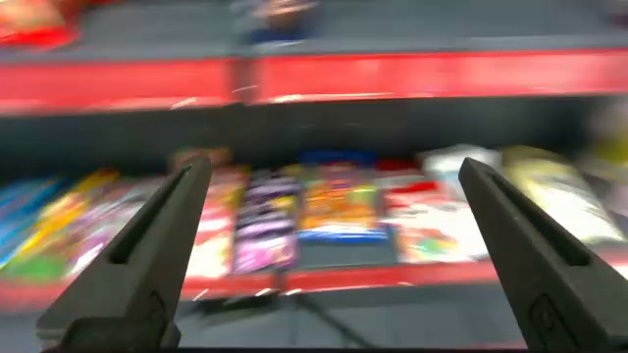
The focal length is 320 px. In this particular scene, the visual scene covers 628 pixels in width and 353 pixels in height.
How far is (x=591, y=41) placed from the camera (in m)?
0.30

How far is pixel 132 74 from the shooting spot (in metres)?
0.29

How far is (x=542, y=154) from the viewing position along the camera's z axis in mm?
770

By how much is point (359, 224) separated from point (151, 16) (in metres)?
0.46

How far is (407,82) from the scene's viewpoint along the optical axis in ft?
0.98

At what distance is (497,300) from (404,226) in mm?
572

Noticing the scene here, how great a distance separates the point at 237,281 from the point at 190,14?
1.393ft

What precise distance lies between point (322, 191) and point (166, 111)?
0.37 metres

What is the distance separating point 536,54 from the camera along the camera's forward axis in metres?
0.29

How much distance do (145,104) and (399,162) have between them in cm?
58.9

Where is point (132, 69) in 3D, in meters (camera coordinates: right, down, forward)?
(-0.164, -0.103, 0.288)

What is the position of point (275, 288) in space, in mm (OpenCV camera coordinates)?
(-72, 191, 583)

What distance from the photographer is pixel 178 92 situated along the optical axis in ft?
0.97

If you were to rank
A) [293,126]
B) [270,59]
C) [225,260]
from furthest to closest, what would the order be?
1. [293,126]
2. [225,260]
3. [270,59]

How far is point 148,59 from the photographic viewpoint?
28.4 cm

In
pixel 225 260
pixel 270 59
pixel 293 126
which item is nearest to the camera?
pixel 270 59

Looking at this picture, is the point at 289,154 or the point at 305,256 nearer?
the point at 305,256

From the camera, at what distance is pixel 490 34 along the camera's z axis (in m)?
0.30

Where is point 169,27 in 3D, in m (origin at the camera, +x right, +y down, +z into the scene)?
(-0.151, -0.161, 0.330)

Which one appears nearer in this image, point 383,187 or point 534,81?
point 534,81

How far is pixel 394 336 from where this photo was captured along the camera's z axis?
0.88m

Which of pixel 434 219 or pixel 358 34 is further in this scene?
pixel 434 219

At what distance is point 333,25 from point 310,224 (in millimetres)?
373
